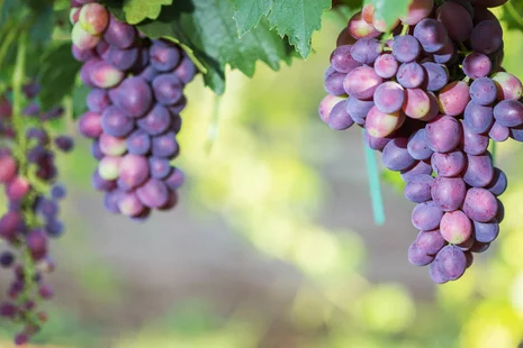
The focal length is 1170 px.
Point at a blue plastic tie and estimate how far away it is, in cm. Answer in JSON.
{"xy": [375, 186], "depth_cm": 84.1}
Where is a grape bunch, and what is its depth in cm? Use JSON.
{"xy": [434, 112], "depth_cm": 67.3}
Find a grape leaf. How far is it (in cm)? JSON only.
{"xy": [216, 21], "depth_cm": 80.7}
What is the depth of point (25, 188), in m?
0.961
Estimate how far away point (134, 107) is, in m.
0.803
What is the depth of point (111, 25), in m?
0.774
